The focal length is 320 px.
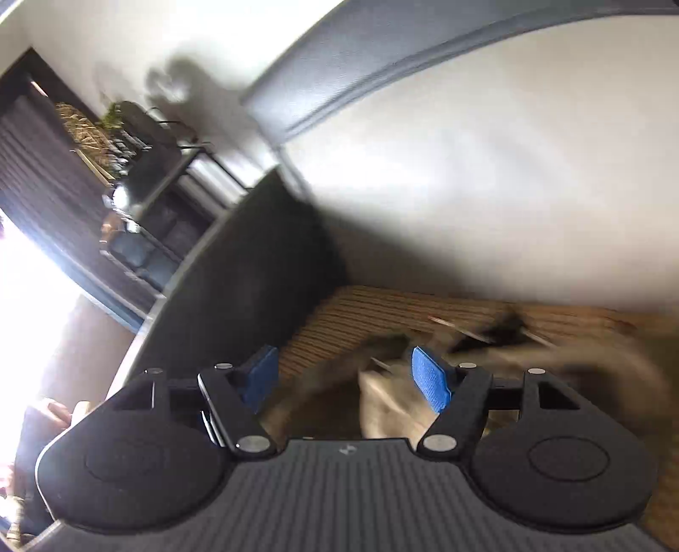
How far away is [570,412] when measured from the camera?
60mm

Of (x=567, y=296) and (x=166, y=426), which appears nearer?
(x=166, y=426)

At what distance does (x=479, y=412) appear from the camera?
70 millimetres

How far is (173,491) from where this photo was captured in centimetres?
4.1

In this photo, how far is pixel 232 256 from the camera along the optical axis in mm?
552

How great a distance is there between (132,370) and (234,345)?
0.21 meters

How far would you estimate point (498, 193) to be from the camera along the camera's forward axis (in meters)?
0.30

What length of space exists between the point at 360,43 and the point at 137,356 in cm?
59.6

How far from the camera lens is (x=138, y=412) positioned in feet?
0.20

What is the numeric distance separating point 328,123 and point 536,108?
0.26 meters

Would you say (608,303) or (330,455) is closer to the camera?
(330,455)

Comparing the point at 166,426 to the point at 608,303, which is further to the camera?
the point at 608,303

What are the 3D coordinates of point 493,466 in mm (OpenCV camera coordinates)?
(28, 33, 49)

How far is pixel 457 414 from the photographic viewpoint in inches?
2.75

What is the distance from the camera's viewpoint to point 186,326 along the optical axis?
0.54 meters

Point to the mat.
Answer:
(382, 311)

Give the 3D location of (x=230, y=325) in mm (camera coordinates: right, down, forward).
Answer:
(-225, 63, 580)

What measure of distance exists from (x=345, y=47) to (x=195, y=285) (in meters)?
0.46
